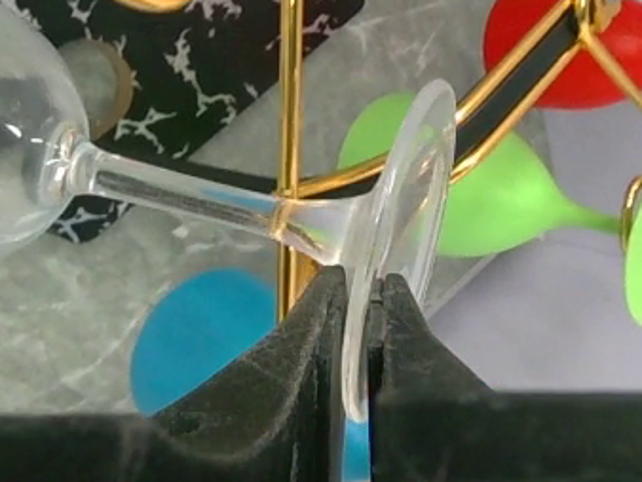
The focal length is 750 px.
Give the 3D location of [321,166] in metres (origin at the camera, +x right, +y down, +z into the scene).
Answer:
(0.001, -0.055, 0.546)

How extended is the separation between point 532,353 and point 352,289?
0.55 m

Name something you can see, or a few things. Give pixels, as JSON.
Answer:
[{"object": "blue glass", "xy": [200, 333]}]

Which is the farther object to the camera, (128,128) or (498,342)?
(498,342)

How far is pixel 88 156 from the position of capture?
172 millimetres

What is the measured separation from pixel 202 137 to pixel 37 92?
0.29 m

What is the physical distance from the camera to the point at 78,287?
1.469ft

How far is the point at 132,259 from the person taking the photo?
1.527 ft

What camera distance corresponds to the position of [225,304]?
1.045 feet

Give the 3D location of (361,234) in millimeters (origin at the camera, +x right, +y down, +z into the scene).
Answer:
(8, -1, 152)

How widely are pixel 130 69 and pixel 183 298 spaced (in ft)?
0.52

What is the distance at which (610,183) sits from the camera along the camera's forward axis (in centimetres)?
69.2

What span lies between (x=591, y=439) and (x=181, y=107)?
430 mm

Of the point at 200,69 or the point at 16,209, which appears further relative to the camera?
the point at 200,69

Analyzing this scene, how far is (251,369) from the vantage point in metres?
0.10

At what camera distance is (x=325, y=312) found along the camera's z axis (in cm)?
11.7

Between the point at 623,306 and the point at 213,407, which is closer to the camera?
the point at 213,407

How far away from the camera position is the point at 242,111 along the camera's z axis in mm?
471
